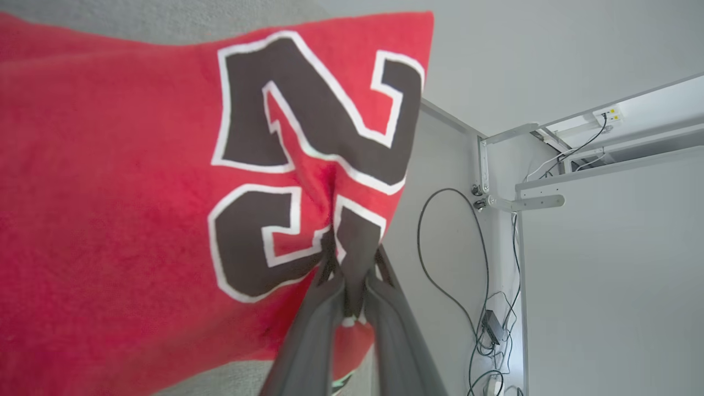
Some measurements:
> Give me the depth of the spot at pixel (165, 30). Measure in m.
~0.184 metres
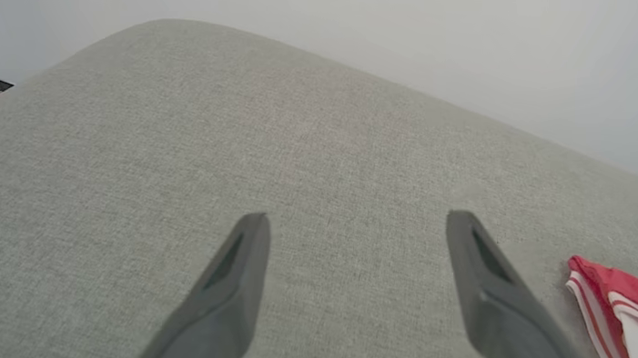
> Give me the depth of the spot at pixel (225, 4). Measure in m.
~0.660 metres
